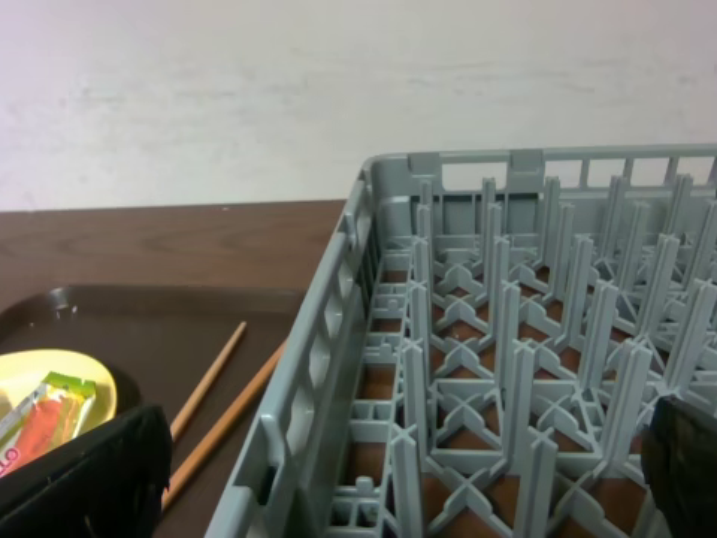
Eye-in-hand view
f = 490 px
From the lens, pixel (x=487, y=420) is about 29 cm away.
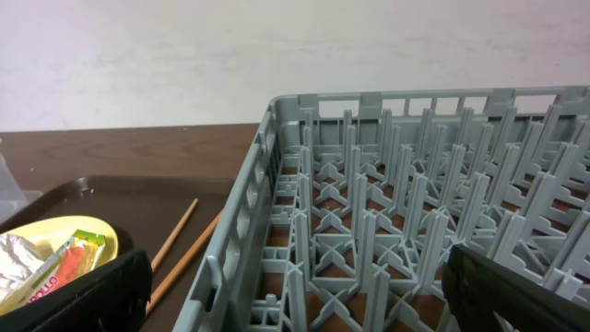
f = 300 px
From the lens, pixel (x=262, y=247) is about 30 cm away.
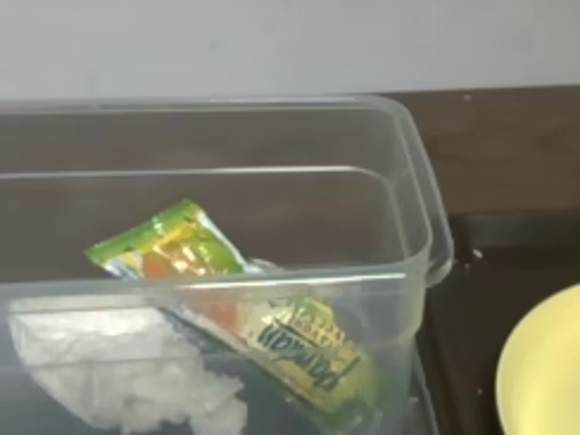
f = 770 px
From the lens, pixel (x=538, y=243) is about 42 cm away.
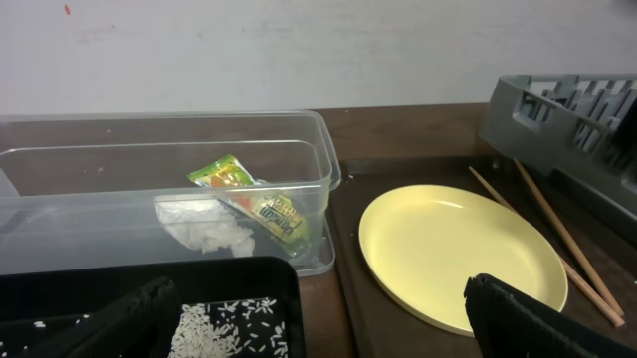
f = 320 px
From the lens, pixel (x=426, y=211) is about 37 cm away.
